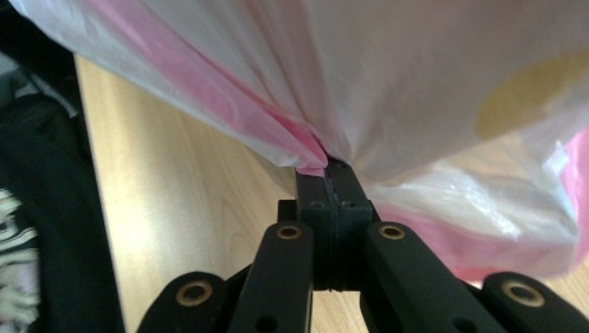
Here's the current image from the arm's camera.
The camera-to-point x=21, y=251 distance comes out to 23.3 cm.
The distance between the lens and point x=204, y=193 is 24.9 cm.
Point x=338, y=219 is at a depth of 8.3 cm.
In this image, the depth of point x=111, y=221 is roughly 24.9 cm.
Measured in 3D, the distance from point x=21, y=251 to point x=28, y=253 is 0.5 cm.
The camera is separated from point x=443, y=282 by 5.8 cm.
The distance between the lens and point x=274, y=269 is 6.3 cm.
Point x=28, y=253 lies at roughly 23.3 cm from the camera.
